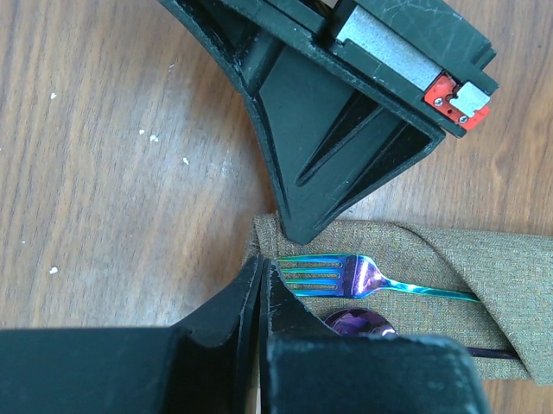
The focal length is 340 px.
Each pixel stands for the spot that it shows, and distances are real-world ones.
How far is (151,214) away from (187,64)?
0.08 m

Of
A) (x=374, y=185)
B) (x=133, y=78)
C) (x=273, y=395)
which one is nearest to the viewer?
(x=273, y=395)

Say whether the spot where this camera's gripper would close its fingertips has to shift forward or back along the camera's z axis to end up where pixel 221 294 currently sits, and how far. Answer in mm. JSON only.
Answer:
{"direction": "back", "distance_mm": 49}

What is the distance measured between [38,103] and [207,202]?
95 mm

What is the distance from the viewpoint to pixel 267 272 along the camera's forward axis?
0.393ft

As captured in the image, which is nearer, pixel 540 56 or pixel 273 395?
pixel 273 395

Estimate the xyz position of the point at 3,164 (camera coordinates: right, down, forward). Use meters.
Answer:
(-0.136, -0.022, 0.163)

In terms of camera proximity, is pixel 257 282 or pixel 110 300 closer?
pixel 257 282

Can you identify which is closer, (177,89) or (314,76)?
(314,76)

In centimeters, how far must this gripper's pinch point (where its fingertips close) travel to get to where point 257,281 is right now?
3.7

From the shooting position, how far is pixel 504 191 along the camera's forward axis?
20.3 centimetres

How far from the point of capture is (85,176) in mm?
168

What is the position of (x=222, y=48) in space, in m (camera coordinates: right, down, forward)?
(-0.017, -0.046, 0.095)

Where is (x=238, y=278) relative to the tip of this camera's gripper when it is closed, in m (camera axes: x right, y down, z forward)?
(-0.007, -0.001, -0.034)

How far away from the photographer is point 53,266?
16.7cm

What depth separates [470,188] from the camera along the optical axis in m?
0.20

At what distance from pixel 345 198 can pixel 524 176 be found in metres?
0.14

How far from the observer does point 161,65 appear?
0.17 meters

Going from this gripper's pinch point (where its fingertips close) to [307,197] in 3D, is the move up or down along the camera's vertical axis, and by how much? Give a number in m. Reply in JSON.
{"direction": "up", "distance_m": 0.030}

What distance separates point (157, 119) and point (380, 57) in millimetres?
125

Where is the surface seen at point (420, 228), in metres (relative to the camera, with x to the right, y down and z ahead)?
(0.071, 0.010, 0.172)

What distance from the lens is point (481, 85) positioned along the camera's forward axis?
0.09 meters

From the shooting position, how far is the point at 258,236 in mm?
164

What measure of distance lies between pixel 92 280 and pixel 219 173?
0.08 meters

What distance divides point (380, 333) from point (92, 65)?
196mm

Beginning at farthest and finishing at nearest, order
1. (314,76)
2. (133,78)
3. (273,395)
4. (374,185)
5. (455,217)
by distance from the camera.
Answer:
(455,217) → (133,78) → (374,185) → (314,76) → (273,395)

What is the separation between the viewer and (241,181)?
0.18 metres
